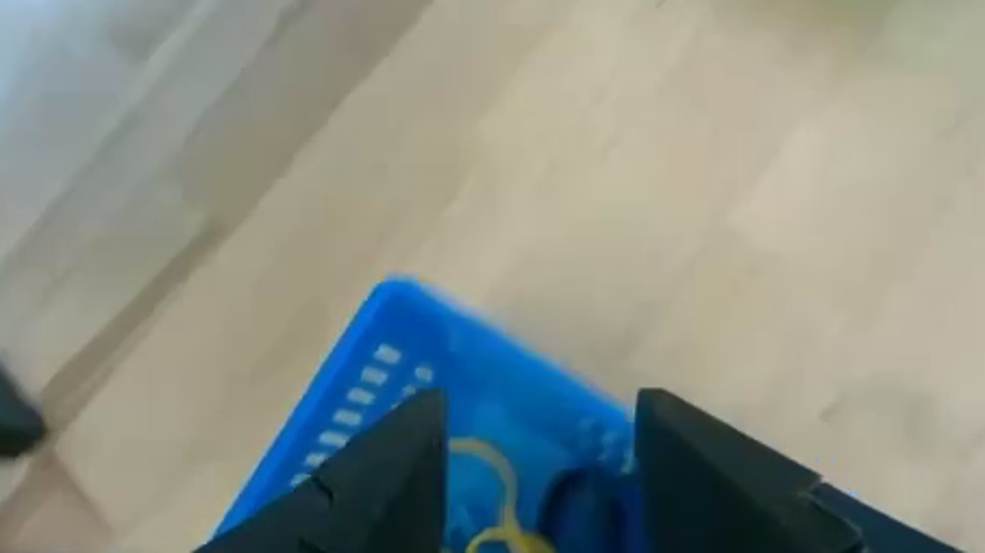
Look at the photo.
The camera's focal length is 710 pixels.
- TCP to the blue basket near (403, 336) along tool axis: 3.4 inches.
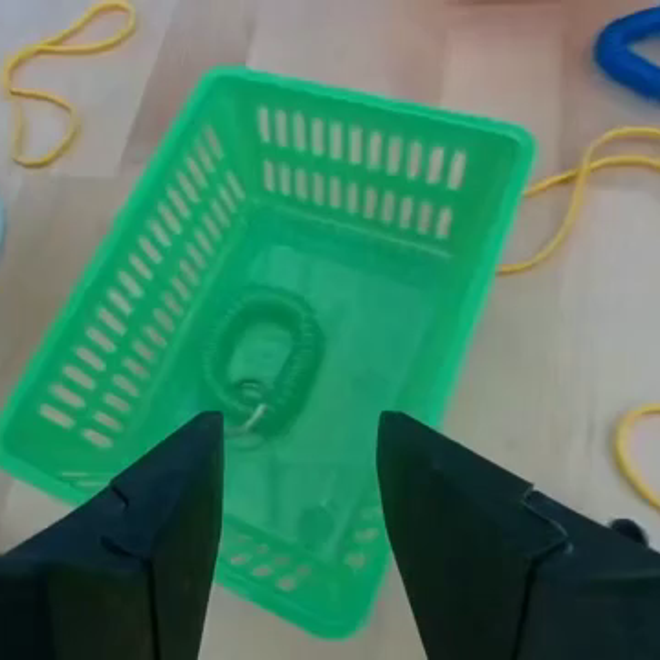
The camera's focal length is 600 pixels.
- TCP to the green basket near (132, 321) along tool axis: 3.9 inches.
